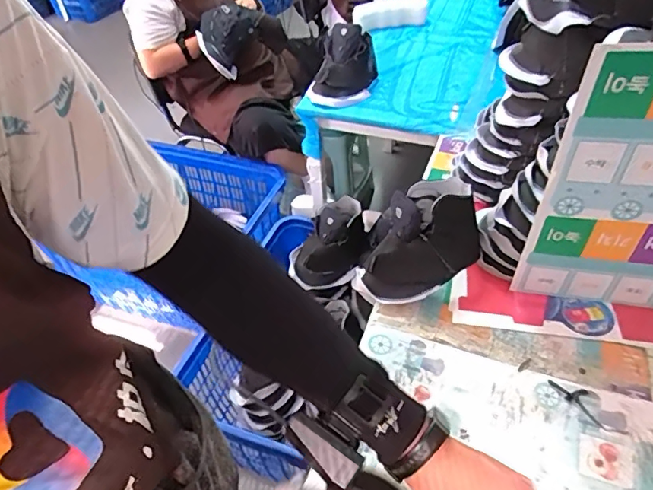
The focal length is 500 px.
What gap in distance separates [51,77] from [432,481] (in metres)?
0.40

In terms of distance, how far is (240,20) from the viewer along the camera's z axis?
5.727 ft

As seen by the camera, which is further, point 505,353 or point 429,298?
point 429,298

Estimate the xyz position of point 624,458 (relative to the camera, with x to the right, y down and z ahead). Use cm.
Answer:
(40.5, 29.0, 67.7)

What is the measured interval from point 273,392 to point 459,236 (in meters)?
0.77

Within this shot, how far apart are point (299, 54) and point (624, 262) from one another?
156.9cm

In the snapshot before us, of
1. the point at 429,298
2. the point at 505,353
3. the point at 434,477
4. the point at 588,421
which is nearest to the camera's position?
the point at 434,477

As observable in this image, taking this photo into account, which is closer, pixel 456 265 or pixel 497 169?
pixel 456 265

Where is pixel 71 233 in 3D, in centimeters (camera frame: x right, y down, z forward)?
(-16.6, -0.7, 32.9)

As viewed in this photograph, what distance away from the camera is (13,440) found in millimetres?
286

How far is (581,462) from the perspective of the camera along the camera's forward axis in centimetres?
67.8

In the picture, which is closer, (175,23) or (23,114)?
(23,114)

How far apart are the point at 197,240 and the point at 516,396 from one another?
22.27 inches

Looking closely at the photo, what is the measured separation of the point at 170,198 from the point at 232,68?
1534mm

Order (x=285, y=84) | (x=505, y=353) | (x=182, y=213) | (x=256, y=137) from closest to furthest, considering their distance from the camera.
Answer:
(x=182, y=213) → (x=505, y=353) → (x=256, y=137) → (x=285, y=84)

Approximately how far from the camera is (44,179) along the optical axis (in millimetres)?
303

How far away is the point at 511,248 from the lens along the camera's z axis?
893 millimetres

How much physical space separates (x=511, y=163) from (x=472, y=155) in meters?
0.11

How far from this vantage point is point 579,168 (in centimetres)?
68.6

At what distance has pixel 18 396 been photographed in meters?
0.29

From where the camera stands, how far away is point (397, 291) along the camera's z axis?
904 millimetres

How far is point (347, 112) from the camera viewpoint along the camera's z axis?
4.577 feet

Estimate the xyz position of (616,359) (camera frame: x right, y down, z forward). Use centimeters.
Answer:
(46.3, 18.2, 79.5)
